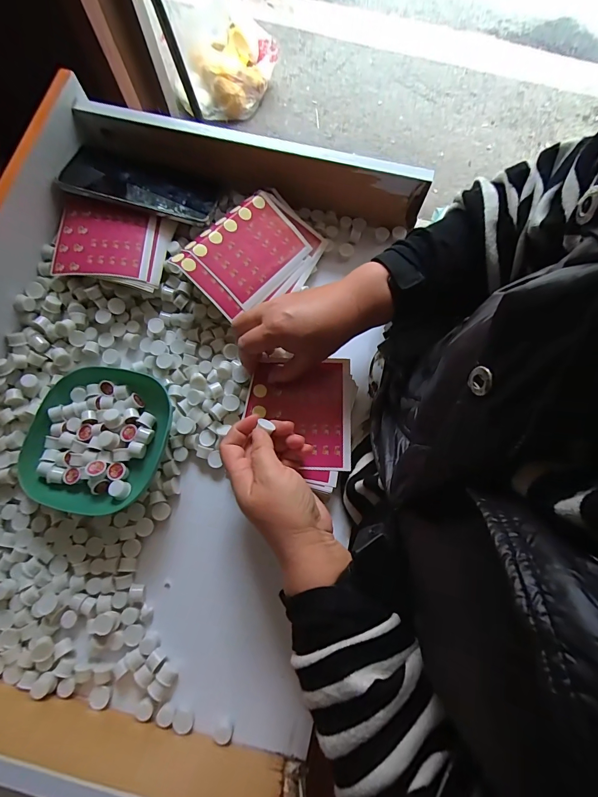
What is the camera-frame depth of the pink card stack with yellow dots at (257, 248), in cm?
39.5
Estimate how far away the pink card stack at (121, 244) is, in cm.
39.3
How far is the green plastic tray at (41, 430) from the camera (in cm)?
34.8
